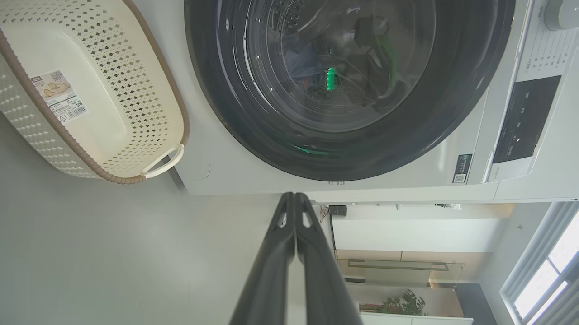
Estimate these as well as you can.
Can you see whether the point at <438, 20> or the point at <295, 99> is farther from the camera?
Options: the point at <438, 20> | the point at <295, 99>
the point at <295, 99>
For this image, determine the depth of the point at <111, 167>.
Options: 1.784 m | 1.095 m | 0.672 m | 0.413 m
0.413 m
Tell me how far into the scene the point at <282, 37> sits, measured from the camera.
Options: 0.116 m | 0.231 m | 0.910 m | 0.458 m
0.458 m
Which is nearer to the camera, would you say: the point at <486, 108> or the point at <55, 150>?
Options: the point at <486, 108> | the point at <55, 150>
the point at <55, 150>
The point at <203, 76> from the point at <282, 37>, distance?
Options: 0.338 m | 0.187 m
0.187 m
